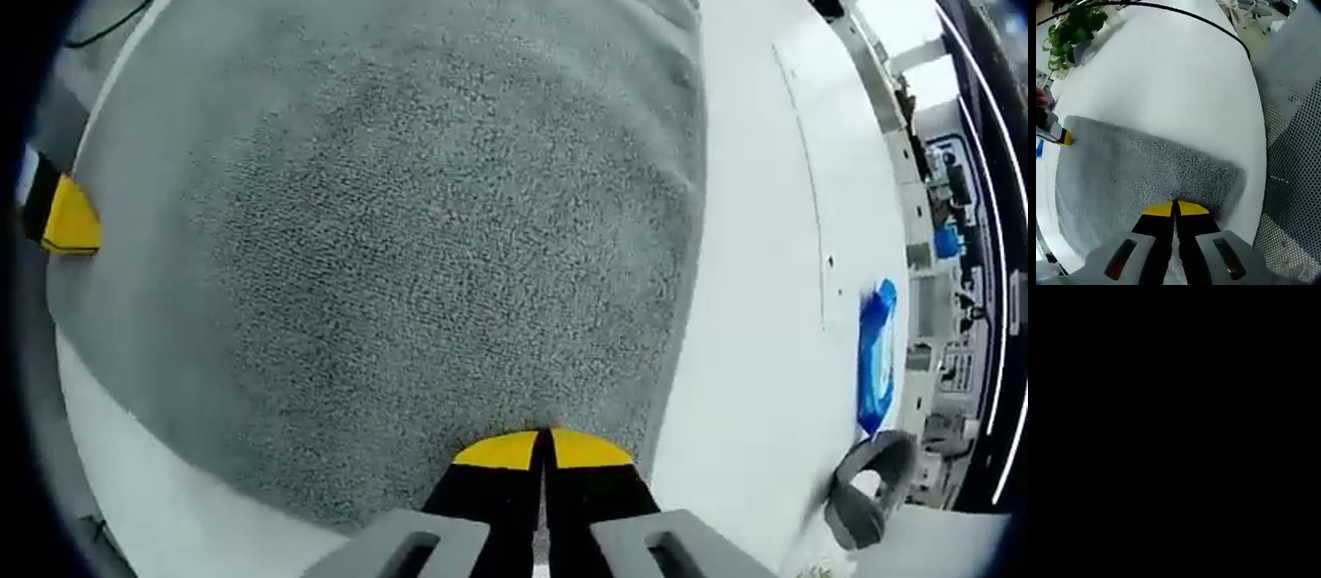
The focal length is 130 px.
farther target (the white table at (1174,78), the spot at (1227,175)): white table at (1174,78)
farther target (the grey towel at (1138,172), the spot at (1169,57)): spot at (1169,57)
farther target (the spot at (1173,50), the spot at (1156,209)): spot at (1173,50)
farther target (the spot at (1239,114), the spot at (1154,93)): spot at (1154,93)
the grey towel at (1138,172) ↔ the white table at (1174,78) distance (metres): 0.132
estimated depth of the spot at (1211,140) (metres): 0.128
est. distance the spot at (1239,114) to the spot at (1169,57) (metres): 0.146
